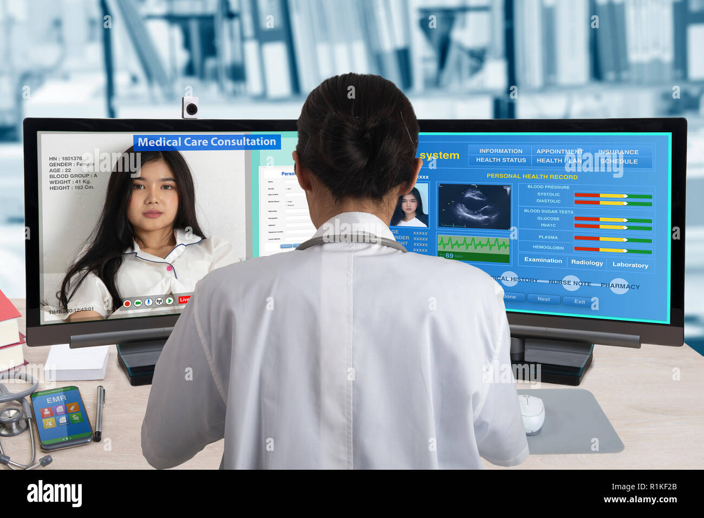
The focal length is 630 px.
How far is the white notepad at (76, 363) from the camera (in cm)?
129.0
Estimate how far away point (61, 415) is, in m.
1.09
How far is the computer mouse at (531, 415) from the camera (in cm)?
107.7
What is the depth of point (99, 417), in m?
1.11
